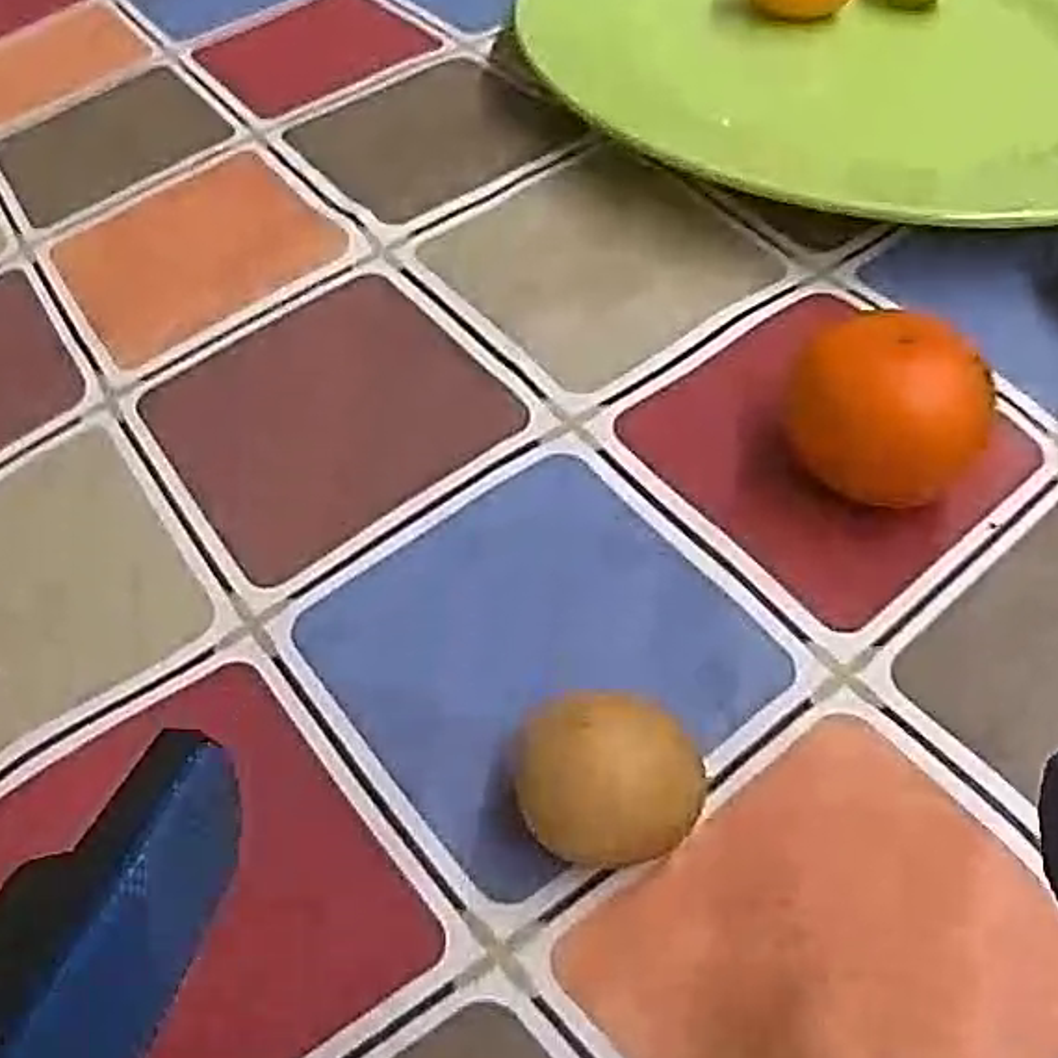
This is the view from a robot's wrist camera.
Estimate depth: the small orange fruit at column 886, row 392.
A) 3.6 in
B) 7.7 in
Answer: B)
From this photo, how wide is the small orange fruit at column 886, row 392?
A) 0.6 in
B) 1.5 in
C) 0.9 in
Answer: B)
